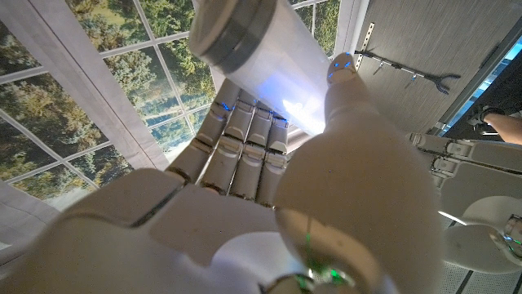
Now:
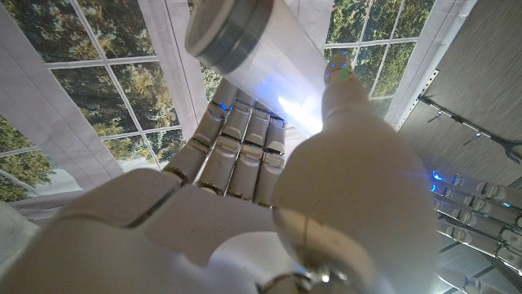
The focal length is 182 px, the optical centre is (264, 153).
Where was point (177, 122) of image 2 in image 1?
[104, 139]
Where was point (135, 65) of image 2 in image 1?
[17, 84]
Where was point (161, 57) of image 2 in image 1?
[51, 66]
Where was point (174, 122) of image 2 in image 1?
[100, 140]
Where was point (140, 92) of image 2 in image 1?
[40, 115]
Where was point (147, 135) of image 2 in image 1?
[71, 162]
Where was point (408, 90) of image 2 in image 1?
[344, 47]
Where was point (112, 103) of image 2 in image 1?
[5, 136]
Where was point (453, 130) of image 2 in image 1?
[394, 77]
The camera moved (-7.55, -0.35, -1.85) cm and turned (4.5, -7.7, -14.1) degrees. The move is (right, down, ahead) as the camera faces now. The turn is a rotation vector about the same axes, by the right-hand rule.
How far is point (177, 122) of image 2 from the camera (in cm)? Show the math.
In image 1: (104, 139)
Lens distortion: small
Corrected for the turn = (104, 139) rotated by (-4.5, 7.7, 14.1) degrees = (150, 122)
Disparity in x = 150 − 177 = -27 px
Pixels from centre = 150 − 264 = -114 px
Depth = (focal length × move right − pixels from centre × move ahead) ÷ disparity = (182 × (-7.55) − (-114) × (-1.85)) ÷ (-27) = (-1374.1 − 210.9) ÷ (-27) = -1585 ÷ (-27) = 58.7 cm
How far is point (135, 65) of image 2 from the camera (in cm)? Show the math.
In image 1: (17, 84)
Lens distortion: small, but non-square pixels can throw off triangulation
Estimated depth ≈ 45.9 cm
